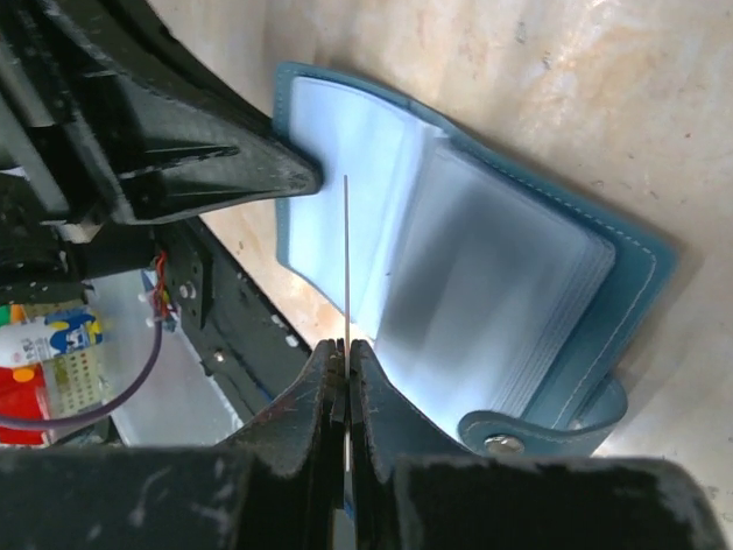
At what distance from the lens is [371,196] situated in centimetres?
19.3

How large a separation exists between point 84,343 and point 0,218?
446mm

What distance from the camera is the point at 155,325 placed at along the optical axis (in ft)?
1.532

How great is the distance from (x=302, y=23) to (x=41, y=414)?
799 mm

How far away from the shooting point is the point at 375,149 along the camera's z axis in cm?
18.3

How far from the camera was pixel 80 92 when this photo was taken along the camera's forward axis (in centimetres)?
17.6

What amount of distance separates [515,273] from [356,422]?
0.257 feet

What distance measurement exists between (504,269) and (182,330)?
342 millimetres

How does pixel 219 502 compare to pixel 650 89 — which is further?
pixel 650 89

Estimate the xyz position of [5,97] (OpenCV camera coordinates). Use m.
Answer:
(-0.122, -0.060, 0.167)

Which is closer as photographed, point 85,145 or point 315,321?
point 85,145

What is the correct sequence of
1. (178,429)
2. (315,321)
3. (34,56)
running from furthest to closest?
1. (178,429)
2. (315,321)
3. (34,56)

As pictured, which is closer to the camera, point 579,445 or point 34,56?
point 579,445

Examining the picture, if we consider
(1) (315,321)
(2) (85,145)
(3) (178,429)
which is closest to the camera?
(2) (85,145)

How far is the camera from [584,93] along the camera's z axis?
0.429 feet

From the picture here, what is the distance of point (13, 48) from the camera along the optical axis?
0.157m

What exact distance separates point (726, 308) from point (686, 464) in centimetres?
4.5

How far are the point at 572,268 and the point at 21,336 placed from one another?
73.7 cm

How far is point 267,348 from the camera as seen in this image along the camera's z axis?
0.315 m

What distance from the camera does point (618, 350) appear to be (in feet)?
0.446

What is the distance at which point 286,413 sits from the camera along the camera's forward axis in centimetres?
8.9

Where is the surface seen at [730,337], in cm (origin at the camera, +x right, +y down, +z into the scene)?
(8.6, 1.5, 11.8)

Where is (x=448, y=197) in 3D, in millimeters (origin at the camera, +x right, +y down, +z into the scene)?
(26, -25, 162)
